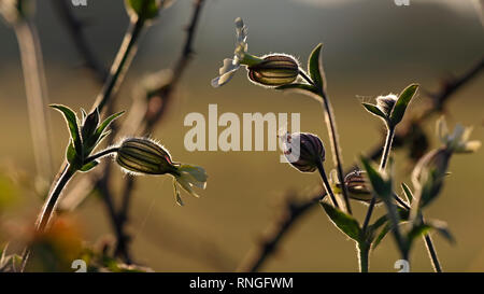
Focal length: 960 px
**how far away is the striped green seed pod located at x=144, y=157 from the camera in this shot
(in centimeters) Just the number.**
29.4

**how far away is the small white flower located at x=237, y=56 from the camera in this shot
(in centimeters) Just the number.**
28.7

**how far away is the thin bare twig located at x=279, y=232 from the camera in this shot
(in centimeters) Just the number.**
40.6

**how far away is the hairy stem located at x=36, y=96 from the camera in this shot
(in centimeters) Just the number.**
43.7

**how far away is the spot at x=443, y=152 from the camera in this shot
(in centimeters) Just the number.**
25.4

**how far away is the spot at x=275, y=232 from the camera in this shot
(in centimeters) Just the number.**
41.1

